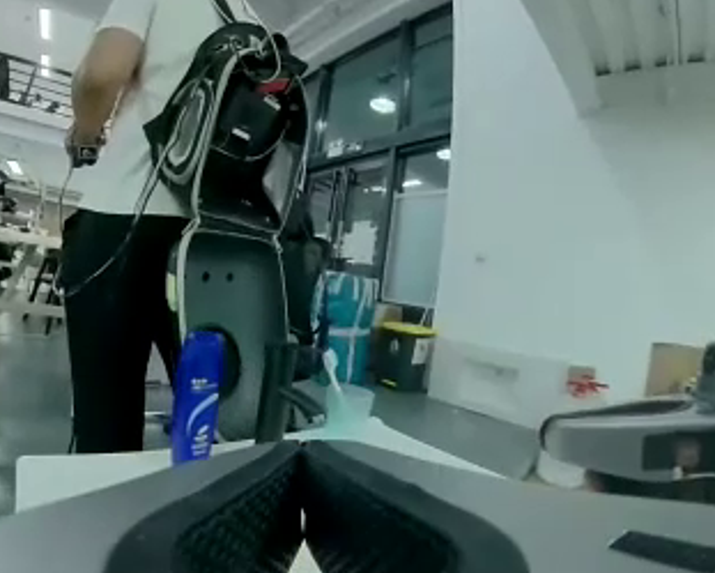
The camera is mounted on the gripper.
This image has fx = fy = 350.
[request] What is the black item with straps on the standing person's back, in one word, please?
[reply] Backpack
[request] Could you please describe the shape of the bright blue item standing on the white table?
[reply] Tall, slim and upright
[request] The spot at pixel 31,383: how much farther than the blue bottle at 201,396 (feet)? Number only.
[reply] 3.1
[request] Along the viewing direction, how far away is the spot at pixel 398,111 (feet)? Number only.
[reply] 13.5
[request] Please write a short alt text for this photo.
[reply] A person wearing a backpack stands behind a white table in a bright indoor space, seen past dark gripper jaws.
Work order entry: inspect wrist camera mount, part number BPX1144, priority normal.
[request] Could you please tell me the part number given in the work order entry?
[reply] The part number given is BPX1144.
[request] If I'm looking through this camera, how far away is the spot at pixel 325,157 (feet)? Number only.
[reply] 16.4
